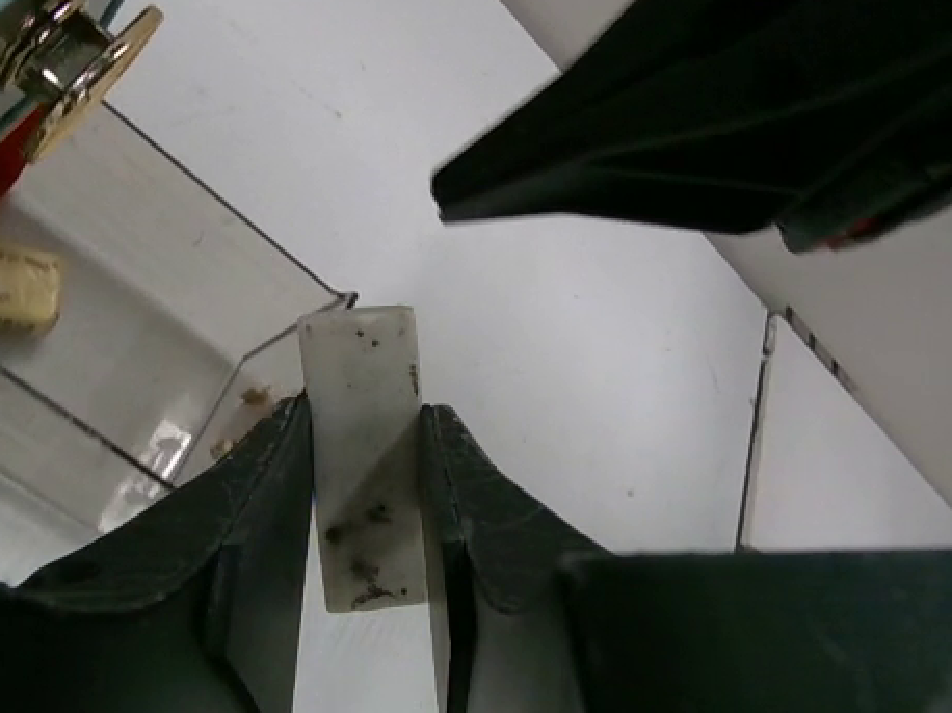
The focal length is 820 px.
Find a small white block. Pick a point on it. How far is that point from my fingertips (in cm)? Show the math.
Where the fingertips would meet: pixel (362, 418), depth ≈ 14.9 cm
Small white block: pixel (362, 423), depth ≈ 13.9 cm
Forward = object depth - fingertip depth = 13.9 - 14.9 = -1.0 cm
Right of the fingertips ≈ 0.0 cm
Down from the fingertips ≈ 0.0 cm
Total distance = √(forward² + right² + down²) = √((-1.0)² + 0.0² + 0.0²) = 1.0 cm
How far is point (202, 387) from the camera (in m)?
0.28
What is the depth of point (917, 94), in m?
0.13
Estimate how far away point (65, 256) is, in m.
0.26
